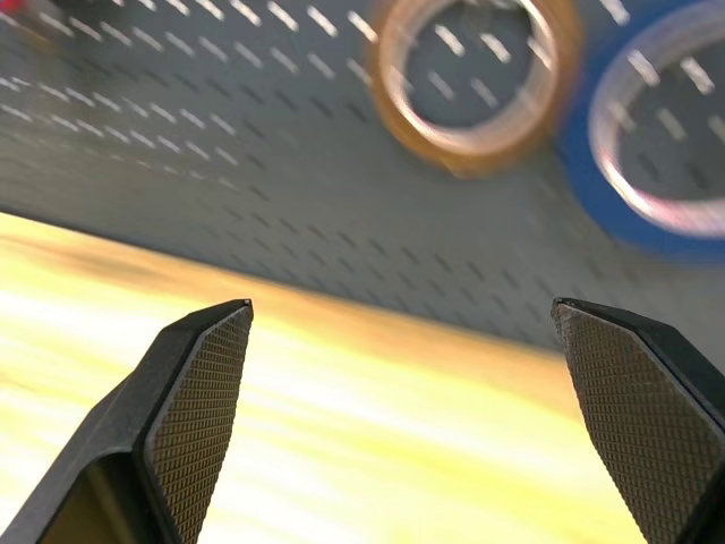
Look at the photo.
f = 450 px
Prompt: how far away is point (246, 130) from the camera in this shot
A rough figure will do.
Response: 11 in

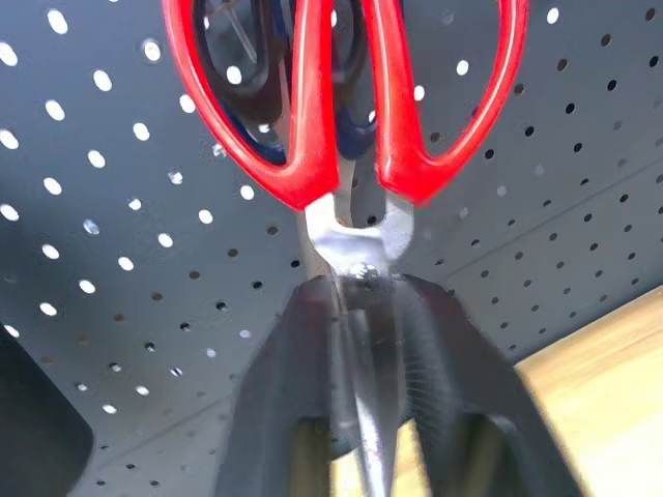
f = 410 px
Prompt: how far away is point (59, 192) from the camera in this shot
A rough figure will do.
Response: 7 in

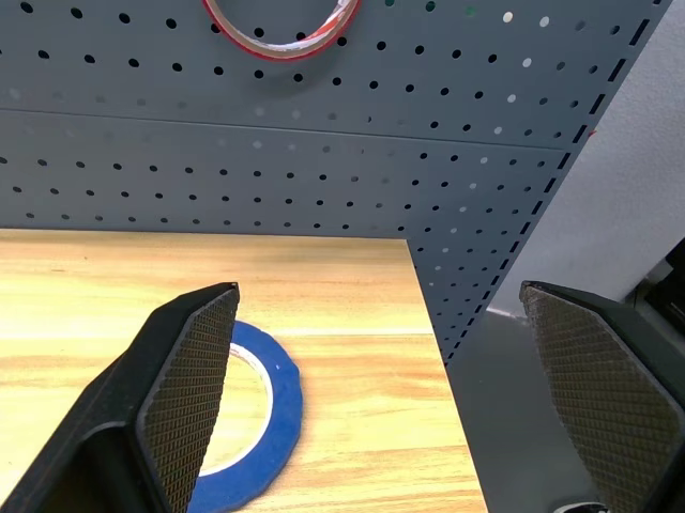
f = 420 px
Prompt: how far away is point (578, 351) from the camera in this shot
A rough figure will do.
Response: 3 in

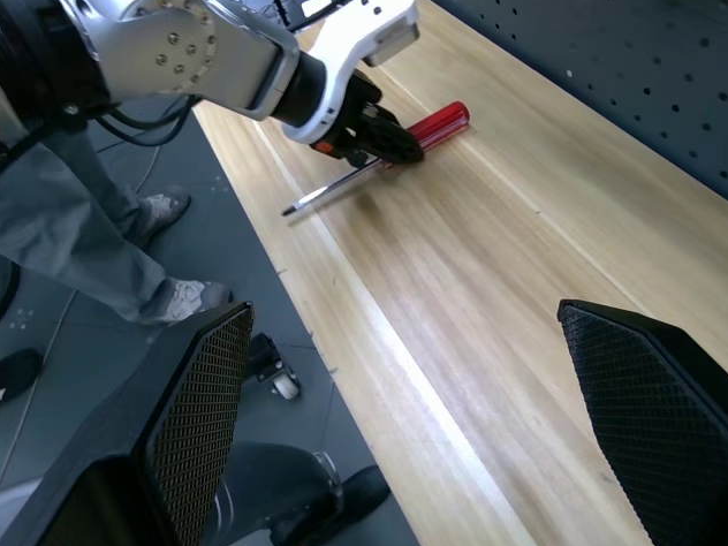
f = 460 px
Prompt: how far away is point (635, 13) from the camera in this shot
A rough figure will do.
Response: 11 in

